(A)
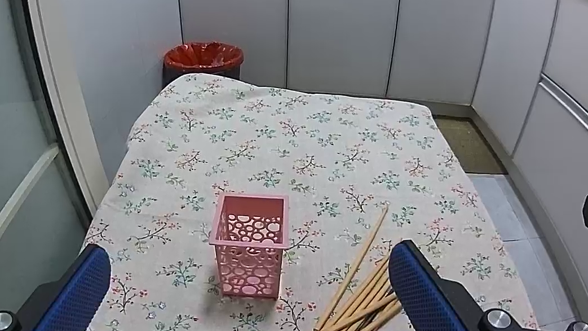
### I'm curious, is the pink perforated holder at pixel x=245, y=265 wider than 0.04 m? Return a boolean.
true

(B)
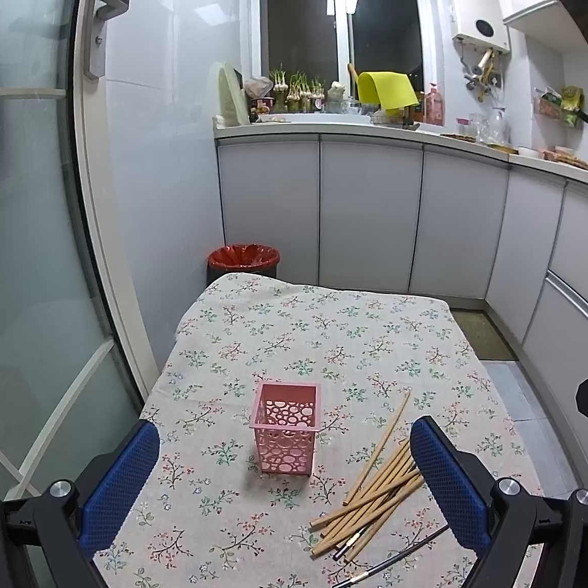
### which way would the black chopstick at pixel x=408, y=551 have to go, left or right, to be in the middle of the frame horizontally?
left

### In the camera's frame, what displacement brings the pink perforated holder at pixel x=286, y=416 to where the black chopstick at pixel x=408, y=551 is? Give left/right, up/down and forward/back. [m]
right by 0.138 m, down by 0.136 m, back by 0.140 m

